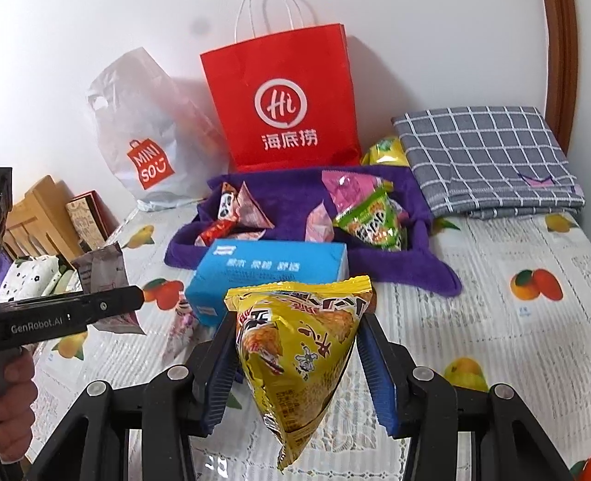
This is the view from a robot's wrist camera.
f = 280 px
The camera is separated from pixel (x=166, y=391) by 6.6 cm.
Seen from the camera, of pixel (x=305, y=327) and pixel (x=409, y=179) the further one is pixel (x=409, y=179).
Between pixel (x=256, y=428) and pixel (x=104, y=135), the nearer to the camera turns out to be pixel (x=256, y=428).
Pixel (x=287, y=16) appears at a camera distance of 40.4 cm.
